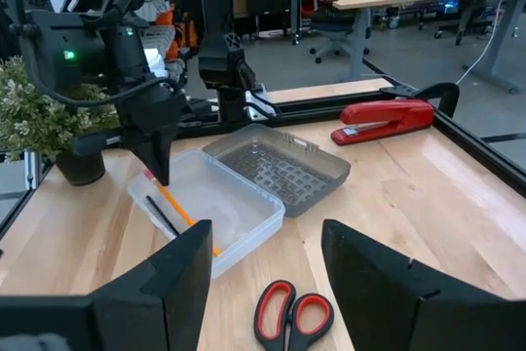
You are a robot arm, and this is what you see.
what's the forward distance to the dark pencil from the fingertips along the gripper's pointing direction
338 millimeters
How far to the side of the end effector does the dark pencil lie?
142 millimeters left
